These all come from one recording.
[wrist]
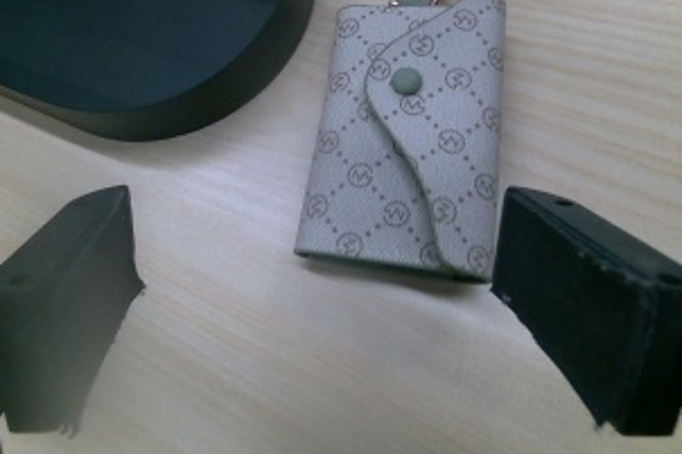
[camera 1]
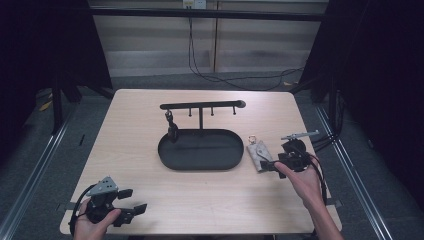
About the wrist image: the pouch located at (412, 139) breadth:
61mm
